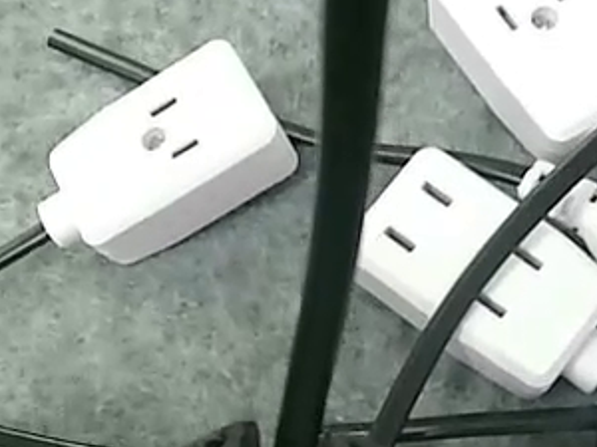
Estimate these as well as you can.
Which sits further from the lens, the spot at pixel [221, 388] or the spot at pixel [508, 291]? spot at pixel [221, 388]
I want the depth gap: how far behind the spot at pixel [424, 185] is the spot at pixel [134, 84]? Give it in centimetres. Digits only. 5.0
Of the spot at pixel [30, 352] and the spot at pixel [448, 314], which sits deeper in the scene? spot at pixel [30, 352]
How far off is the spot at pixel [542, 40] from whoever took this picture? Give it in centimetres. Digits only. 19.7
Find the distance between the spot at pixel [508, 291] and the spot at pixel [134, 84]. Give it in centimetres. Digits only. 11.7
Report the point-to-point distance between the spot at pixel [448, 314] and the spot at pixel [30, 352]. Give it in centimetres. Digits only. 10.6
